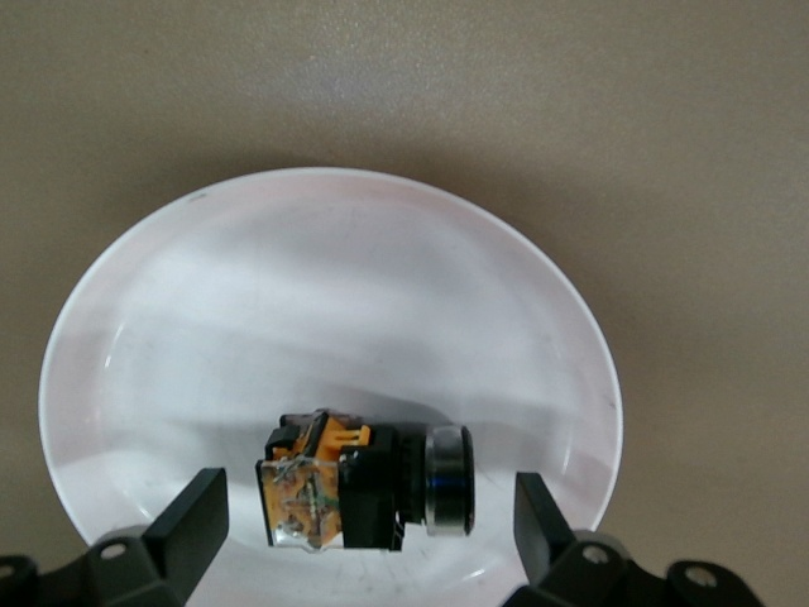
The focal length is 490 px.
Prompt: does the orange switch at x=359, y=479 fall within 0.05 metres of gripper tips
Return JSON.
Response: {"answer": true}

